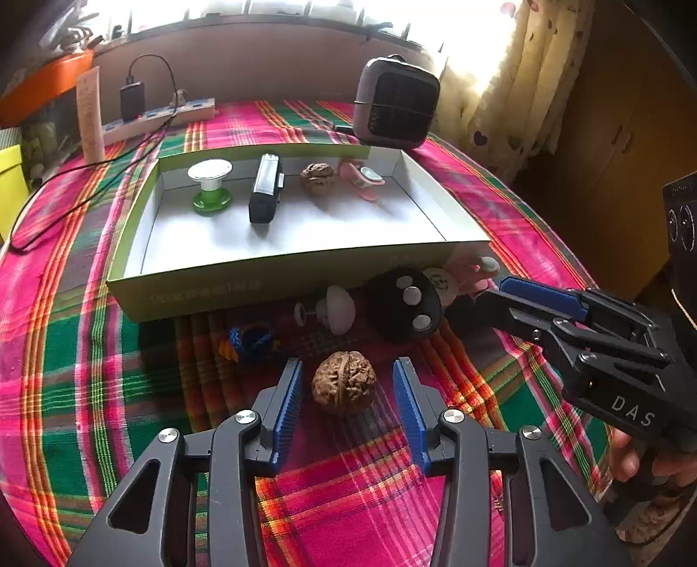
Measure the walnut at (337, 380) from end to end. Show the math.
Actual size ≈ 2.6 cm
Endpoints: (314, 375), (373, 389)
Apparent size = √((373 - 314)² + (389 - 375)²) = 61 px
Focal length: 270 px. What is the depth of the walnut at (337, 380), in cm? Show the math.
Depth = focal length × actual size / apparent size = 270 × 2.6 / 61 = 11.5 cm
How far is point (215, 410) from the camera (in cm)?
10.6
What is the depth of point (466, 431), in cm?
6.8
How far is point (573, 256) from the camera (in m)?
0.30
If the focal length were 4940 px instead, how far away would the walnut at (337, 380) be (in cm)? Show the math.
Depth = focal length × actual size / apparent size = 4940 × 2.6 / 61 = 210.6 cm
